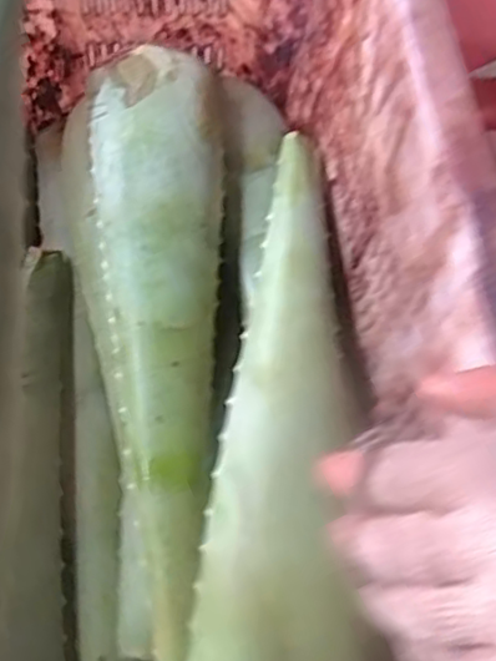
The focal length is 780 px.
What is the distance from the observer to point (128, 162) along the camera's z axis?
1.698 ft

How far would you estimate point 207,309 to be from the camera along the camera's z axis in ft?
1.665

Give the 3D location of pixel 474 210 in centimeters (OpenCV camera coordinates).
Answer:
(9.7, -5.3, 34.2)

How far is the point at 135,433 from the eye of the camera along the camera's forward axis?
481mm

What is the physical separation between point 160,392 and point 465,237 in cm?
21.7

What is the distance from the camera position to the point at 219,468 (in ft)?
1.523

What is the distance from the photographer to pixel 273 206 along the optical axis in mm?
551

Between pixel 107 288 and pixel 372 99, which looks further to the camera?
pixel 107 288

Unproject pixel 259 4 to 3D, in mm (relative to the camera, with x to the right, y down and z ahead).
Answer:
(9, -262, 606)

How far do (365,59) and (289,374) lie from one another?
0.635 ft

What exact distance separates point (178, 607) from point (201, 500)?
0.194 feet

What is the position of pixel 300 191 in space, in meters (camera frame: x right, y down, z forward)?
(0.037, -0.100, 0.551)

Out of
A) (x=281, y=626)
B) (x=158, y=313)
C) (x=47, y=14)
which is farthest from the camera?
(x=47, y=14)

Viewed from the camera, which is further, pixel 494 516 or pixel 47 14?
pixel 47 14

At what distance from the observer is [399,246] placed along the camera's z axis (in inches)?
16.98

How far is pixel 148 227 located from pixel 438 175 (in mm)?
209

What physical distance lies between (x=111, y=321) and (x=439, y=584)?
28.7 cm

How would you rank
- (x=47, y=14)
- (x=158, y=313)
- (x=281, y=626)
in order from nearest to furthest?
(x=281, y=626), (x=158, y=313), (x=47, y=14)

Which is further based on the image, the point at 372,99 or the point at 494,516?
the point at 372,99

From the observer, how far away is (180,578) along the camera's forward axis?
0.449m

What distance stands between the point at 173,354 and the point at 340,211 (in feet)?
0.528

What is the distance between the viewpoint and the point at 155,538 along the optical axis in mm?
461

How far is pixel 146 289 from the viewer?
489mm
